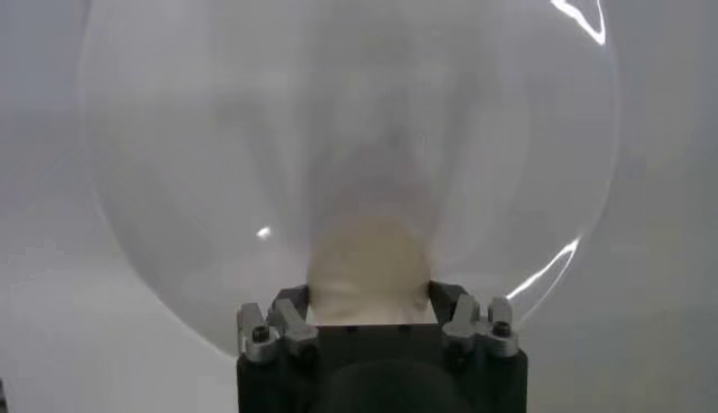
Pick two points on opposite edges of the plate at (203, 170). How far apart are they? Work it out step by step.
Actual size ~ 32.7 cm
Edge pixels: (93, 177), (611, 177)
Apparent size = 611 - 93 = 518 px
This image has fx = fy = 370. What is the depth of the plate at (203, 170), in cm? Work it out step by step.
Depth = focal length * actual size / apparent size = 370 * 32.7 / 518 = 23.4 cm
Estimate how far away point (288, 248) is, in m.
0.238
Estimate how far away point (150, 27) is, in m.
0.201
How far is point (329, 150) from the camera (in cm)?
23.5
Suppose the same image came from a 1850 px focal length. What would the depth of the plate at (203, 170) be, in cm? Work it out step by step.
Depth = focal length * actual size / apparent size = 1850 * 32.7 / 518 = 116.8 cm
